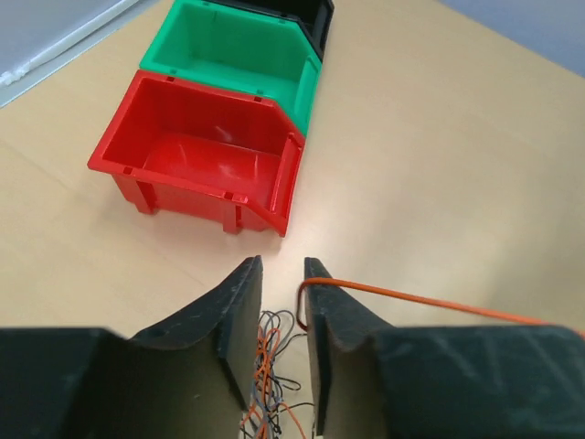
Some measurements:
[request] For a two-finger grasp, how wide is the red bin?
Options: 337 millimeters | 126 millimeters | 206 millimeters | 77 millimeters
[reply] 126 millimeters
